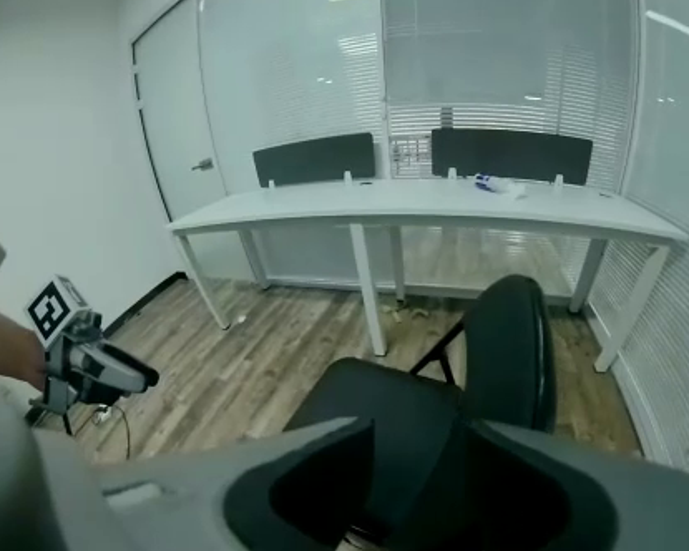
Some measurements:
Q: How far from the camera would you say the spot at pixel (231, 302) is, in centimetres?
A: 203.1 centimeters
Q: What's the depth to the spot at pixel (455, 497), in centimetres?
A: 15.7 centimeters
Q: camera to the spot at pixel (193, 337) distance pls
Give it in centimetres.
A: 173.4 centimeters
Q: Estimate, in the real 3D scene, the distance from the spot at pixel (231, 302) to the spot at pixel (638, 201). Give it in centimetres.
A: 268.0 centimeters
